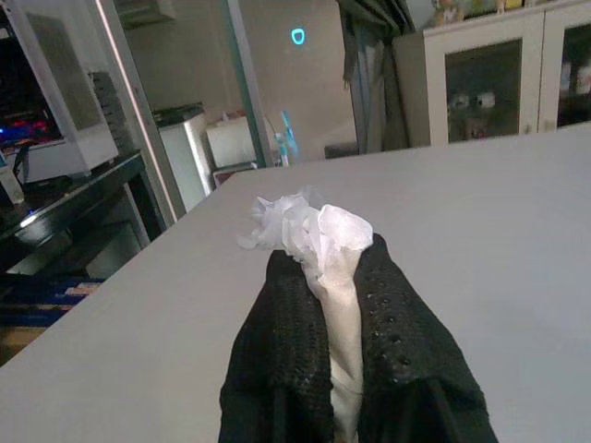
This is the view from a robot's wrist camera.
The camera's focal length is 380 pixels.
At what distance from the camera does the surface at x=37, y=33 appear?
Answer:
90.4 centimeters
Which is the more distant of the surface at x=550, y=57 and the surface at x=263, y=309?
Answer:
the surface at x=550, y=57
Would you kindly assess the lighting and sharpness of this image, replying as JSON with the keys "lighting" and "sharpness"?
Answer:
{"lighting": "dim indoor light", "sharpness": "somewhat soft and grainy"}
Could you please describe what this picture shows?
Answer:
A black gripper holds a crumpled, white tissue-like item above a plain pale surface, with a glass-fronted cabinet, a dark hanging cloth and shelving in the background.
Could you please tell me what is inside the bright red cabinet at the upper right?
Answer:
The cabinet at the upper right is actually white or cream rather than bright red, and some small items can be seen behind its glass.
Tell me how far into the scene the surface at x=76, y=266 sits, measured from the camera.
Answer:
106.9 centimeters
How far away does the crumpled white tissue at x=313, y=228 sit from the point where this was shot?
Answer:
8.1 centimeters
